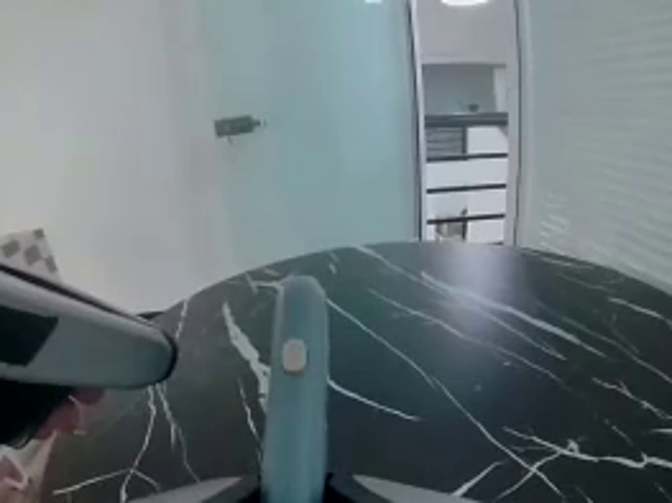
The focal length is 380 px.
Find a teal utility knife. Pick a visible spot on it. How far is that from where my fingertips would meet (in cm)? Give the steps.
Where the fingertips would meet: at (281, 467), depth ≈ 10.7 cm
Teal utility knife: at (292, 435), depth ≈ 10.1 cm
Ahead = object depth - fingertip depth = 10.1 - 10.7 = -0.6 cm
Right of the fingertips ≈ 0.3 cm
Down from the fingertips ≈ -1.2 cm
Distance = √(ahead² + right² + down²) = √((-0.6)² + 0.3² + (-1.2)²) = 1.4 cm
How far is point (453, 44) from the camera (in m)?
2.723
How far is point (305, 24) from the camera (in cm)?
152.3
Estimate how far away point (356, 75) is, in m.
1.619
